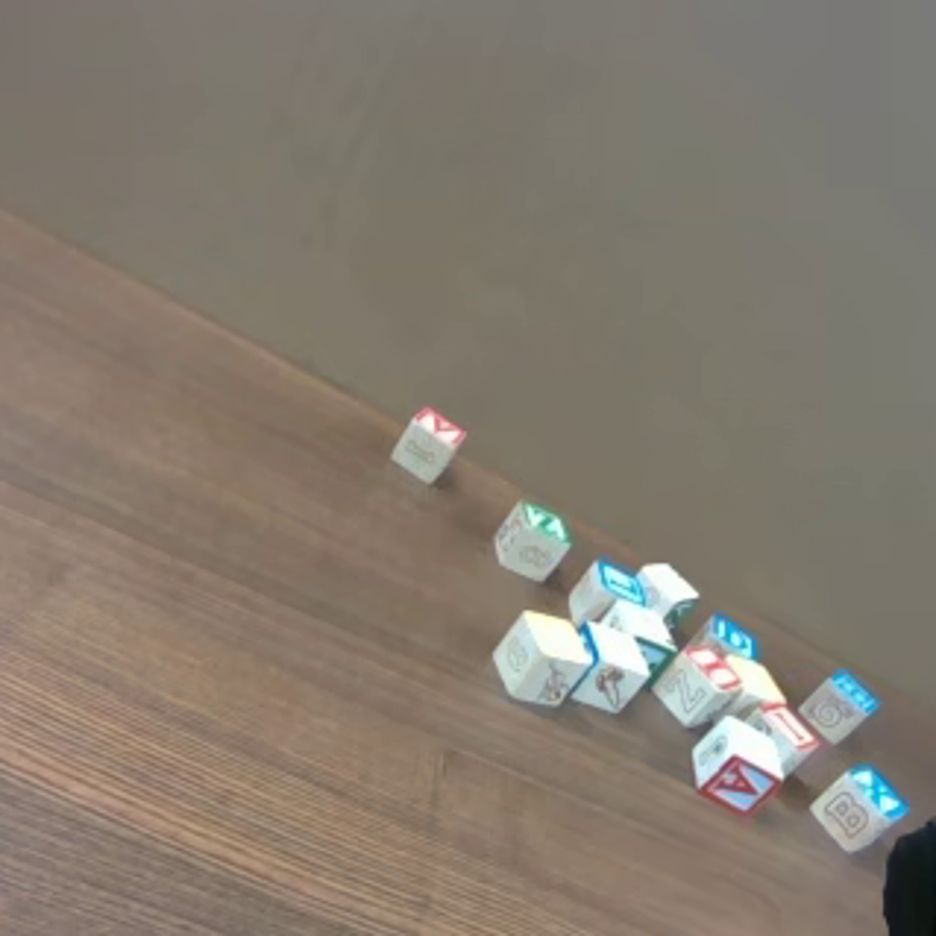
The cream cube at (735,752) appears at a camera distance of 45 cm.
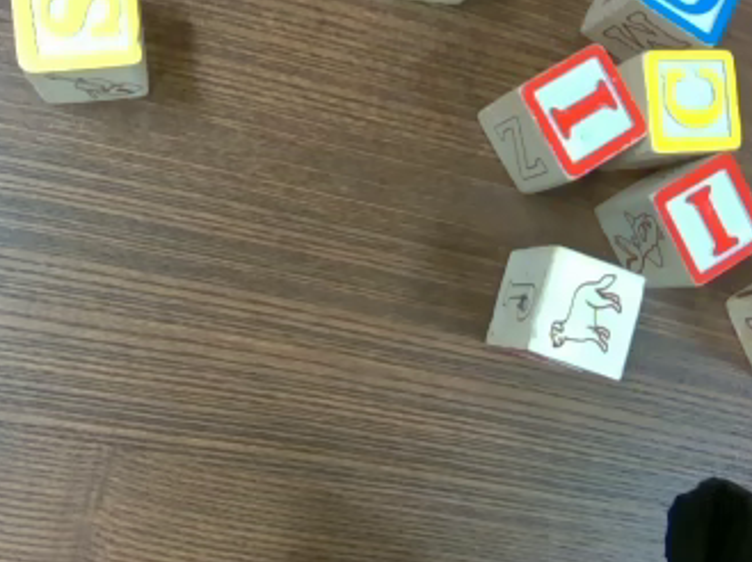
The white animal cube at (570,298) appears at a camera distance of 20 cm.
